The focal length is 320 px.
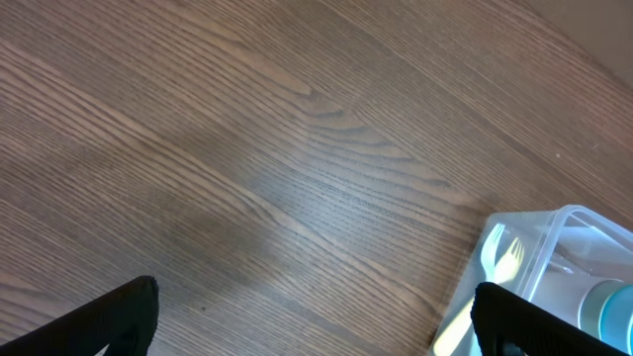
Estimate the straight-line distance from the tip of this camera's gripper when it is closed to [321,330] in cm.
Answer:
25.1

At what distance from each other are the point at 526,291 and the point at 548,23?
1.132 feet

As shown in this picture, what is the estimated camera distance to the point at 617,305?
0.851 ft

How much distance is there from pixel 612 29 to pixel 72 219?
665mm

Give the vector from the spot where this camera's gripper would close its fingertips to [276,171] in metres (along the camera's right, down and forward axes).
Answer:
(-0.040, -0.041, 0.222)

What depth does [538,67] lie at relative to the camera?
1.301 feet

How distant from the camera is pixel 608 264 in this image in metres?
0.342

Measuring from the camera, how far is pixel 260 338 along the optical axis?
30.4 cm

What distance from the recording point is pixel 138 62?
0.971 feet

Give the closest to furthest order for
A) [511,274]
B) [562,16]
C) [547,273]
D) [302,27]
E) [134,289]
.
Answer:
[134,289], [511,274], [302,27], [547,273], [562,16]

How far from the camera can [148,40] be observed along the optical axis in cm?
29.9

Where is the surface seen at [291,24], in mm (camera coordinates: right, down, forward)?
(-27, -160, 330)

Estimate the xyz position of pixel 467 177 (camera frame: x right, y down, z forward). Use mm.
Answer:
(170, -2, 365)

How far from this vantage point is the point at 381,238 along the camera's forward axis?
338 millimetres

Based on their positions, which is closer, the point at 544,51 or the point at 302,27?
the point at 302,27

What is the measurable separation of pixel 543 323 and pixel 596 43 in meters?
0.516

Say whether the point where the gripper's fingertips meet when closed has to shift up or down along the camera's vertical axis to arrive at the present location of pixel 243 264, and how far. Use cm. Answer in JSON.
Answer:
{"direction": "down", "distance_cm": 4.7}

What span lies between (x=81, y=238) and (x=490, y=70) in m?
0.461

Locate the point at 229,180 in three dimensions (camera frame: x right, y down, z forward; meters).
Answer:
(-0.084, 0.001, 0.307)

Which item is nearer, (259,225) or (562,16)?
(259,225)

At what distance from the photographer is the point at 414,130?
1.161 feet

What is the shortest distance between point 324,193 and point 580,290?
25.2 centimetres

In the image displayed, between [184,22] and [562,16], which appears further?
[562,16]

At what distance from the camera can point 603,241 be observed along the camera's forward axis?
0.306 metres

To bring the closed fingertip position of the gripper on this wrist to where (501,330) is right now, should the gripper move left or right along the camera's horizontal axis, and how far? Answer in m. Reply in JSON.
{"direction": "right", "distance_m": 0.048}

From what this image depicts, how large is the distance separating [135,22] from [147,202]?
0.554 feet

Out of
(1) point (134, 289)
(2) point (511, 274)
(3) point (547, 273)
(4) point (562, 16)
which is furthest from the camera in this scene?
(4) point (562, 16)
